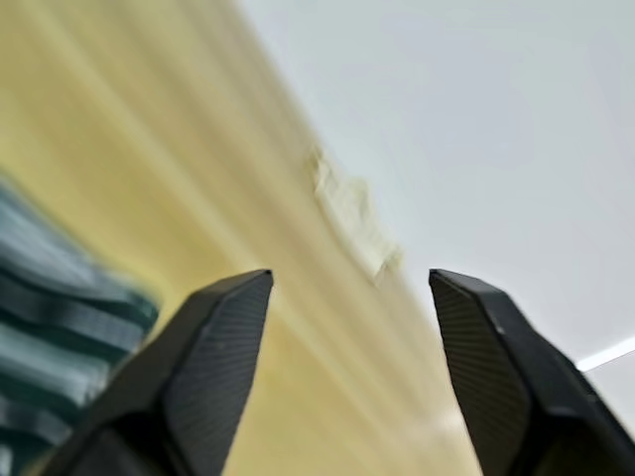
What is the distance between the camera and the point at [68, 257]?
=> It's about 14.8 cm away.
Is it the point at [109, 319] or the point at [63, 399] that's closer to the camera?
=> the point at [63, 399]
What's the distance from my viewpoint to the point at [108, 378]?
=> That's 14.5 cm.
Estimate the distance from the camera to the point at [79, 332].
=> Looks like 14.2 cm.
Find the distance between the point at [97, 387] and the camera.
=> The point at [97, 387] sits about 14.0 cm away.
